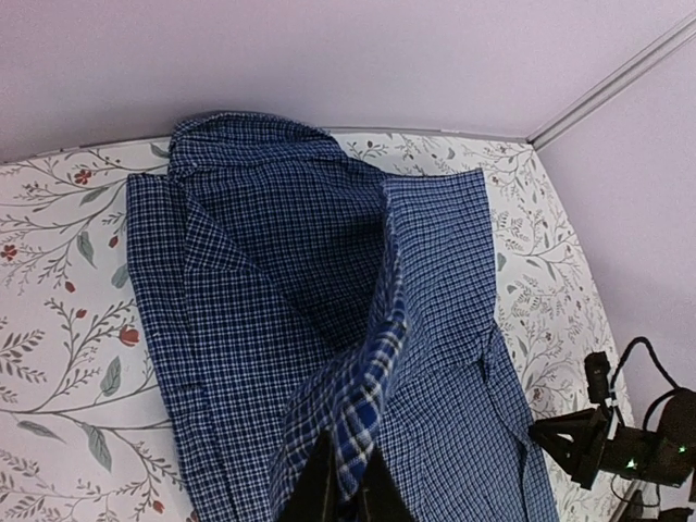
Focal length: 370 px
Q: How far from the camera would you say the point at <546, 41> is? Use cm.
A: about 37.3cm
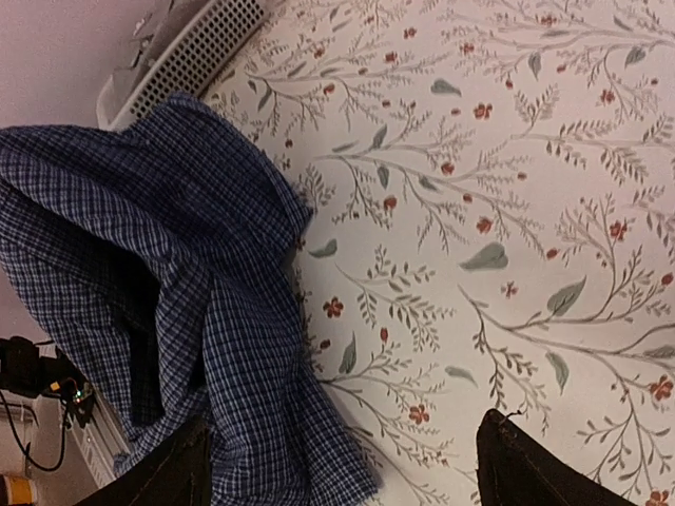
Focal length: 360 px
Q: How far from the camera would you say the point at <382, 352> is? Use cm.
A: about 24.7cm
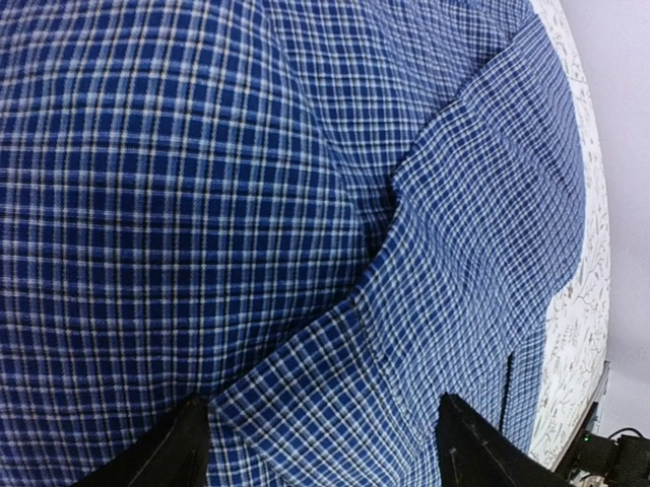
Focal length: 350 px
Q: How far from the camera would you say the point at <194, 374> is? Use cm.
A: about 8.6cm
